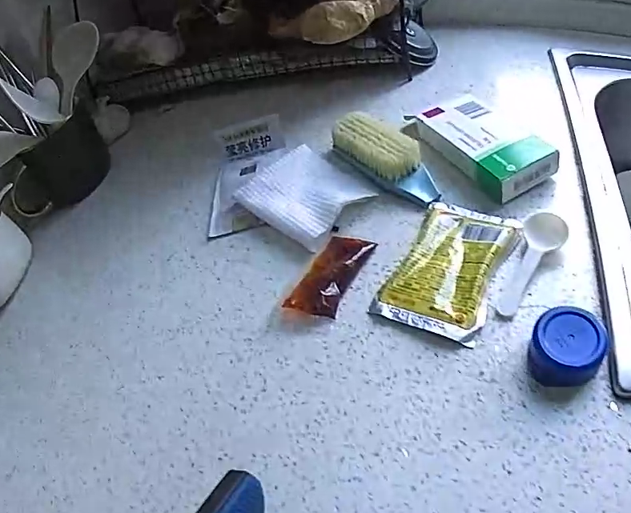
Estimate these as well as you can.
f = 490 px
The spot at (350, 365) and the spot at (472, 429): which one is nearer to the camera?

The spot at (472, 429).

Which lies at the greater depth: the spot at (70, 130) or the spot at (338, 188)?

The spot at (70, 130).

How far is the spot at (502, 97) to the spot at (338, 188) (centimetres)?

Approximately 18.8 centimetres.

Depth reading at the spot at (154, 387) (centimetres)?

Approximately 30.6 centimetres.

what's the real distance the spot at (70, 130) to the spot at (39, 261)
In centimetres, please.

Approximately 12.9 centimetres.

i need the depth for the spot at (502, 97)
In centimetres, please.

Approximately 41.6 centimetres.

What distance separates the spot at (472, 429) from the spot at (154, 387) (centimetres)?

Approximately 20.4 centimetres.

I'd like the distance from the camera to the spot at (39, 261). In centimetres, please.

Approximately 44.1 centimetres.

